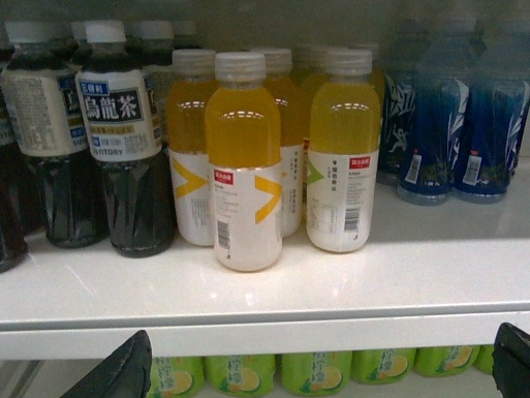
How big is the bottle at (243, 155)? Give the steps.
Actual size ≈ 18.3 cm
Edge pixels: (241, 53), (247, 270)
Size in the image = √((247 - 241)² + (270 - 53)²) = 217 px
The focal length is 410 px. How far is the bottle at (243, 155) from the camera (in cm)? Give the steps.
Depth = focal length × actual size / size in the image = 410 × 18.3 / 217 = 34.6 cm
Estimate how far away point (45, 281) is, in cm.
37.4
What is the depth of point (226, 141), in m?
0.33
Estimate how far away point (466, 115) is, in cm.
50.4
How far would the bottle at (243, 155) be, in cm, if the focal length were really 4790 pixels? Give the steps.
Depth = focal length × actual size / size in the image = 4790 × 18.3 / 217 = 403.9 cm
